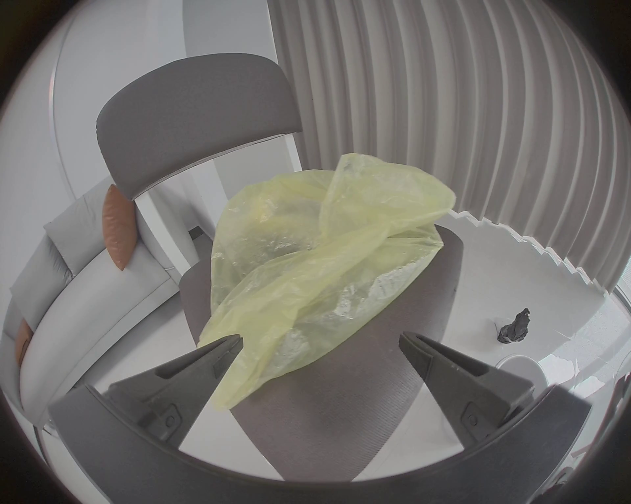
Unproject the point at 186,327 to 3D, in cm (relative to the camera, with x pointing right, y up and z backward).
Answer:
(-61.9, -36.1, -64.9)

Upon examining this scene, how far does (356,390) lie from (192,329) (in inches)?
8.22

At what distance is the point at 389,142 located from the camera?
3.733 feet

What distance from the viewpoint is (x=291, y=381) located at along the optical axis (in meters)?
0.128

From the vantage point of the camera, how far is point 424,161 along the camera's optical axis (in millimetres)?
1036

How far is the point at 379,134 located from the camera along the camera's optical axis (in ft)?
3.647

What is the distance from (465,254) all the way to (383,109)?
3.768 ft

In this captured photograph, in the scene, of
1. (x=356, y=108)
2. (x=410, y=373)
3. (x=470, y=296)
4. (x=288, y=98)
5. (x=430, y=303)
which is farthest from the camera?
(x=356, y=108)

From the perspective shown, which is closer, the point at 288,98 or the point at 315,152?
the point at 288,98

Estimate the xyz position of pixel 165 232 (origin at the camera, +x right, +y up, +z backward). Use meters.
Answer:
(-0.283, 0.037, -0.254)

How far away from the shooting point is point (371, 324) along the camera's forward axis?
0.159 m

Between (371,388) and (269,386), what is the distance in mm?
89

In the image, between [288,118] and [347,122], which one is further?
[347,122]

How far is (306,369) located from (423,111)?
4.835 feet

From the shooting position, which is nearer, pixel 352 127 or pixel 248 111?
pixel 248 111

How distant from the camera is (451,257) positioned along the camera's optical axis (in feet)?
0.656

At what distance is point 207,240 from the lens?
1254 mm

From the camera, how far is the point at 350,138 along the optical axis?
1.295m

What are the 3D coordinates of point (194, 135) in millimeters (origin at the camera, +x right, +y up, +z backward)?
(-202, 195, -211)

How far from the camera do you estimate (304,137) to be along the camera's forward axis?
5.203ft

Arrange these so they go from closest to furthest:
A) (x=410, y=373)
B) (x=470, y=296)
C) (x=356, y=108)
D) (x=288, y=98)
(x=410, y=373), (x=288, y=98), (x=470, y=296), (x=356, y=108)

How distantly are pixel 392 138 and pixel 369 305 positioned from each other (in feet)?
4.764

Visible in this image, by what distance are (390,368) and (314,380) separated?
6.7cm
